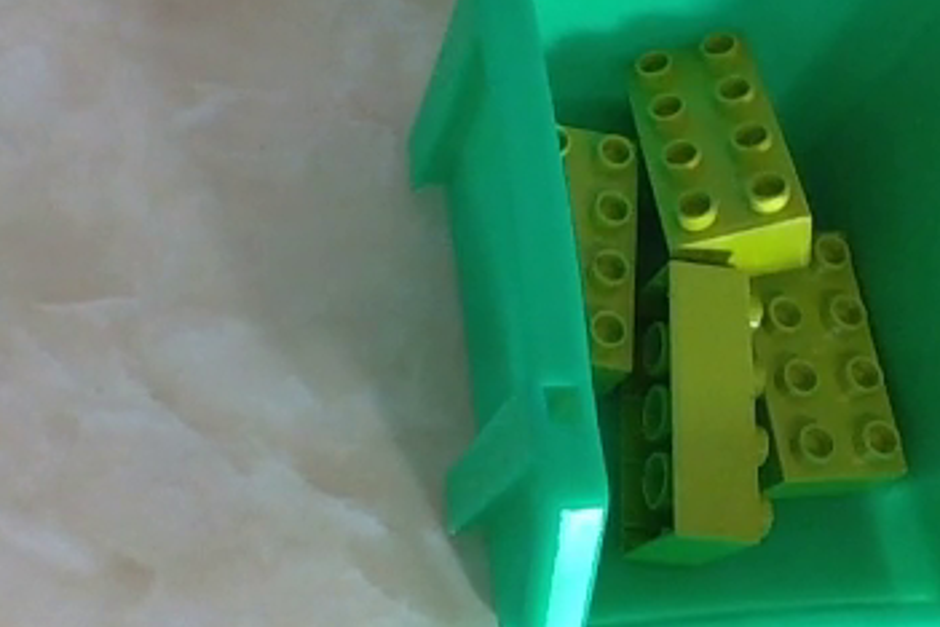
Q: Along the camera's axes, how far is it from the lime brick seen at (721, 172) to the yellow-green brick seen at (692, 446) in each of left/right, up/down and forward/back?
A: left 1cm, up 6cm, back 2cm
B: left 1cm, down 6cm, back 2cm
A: B
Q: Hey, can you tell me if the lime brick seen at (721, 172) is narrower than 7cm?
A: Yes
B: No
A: A
